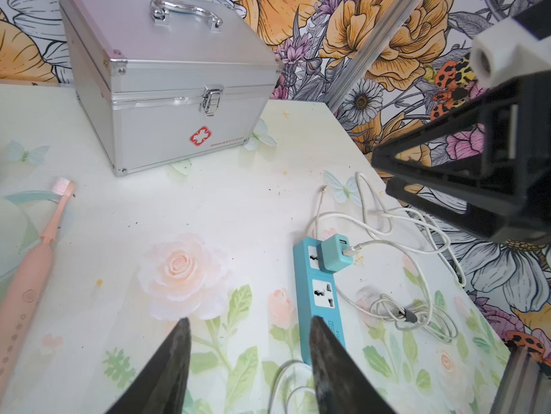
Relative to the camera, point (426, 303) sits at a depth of 19 inches.
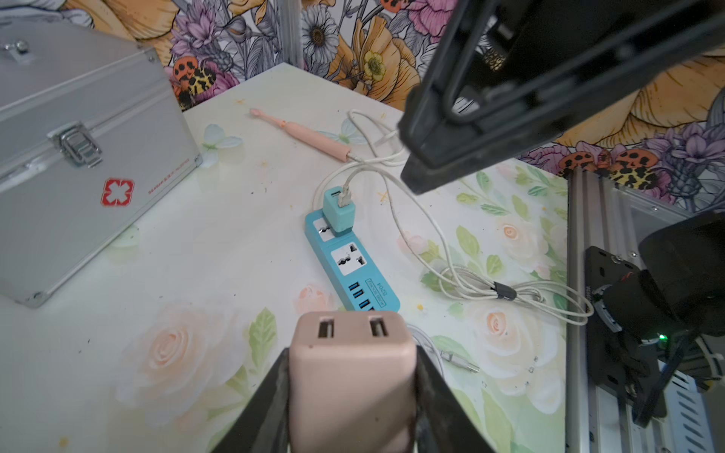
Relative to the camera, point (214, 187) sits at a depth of 16 inches.
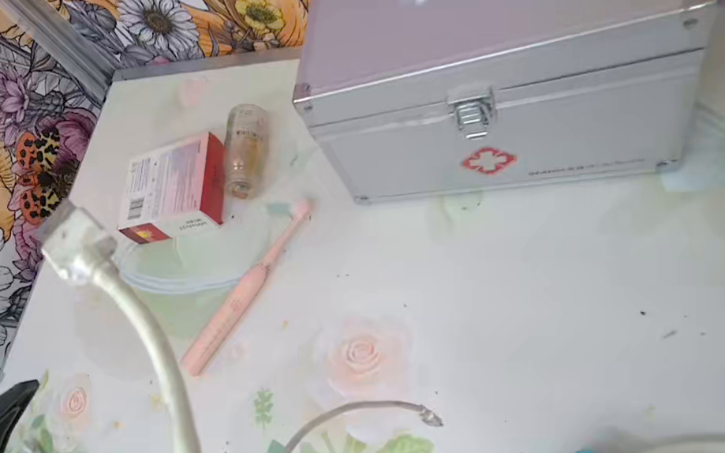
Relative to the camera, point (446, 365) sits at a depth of 19 inches.
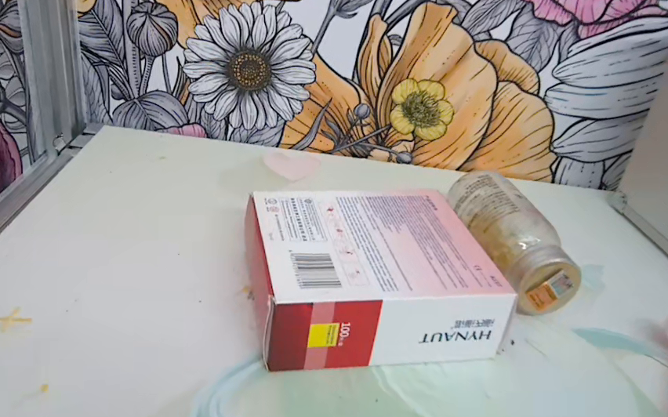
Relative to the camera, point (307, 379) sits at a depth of 11 inches.
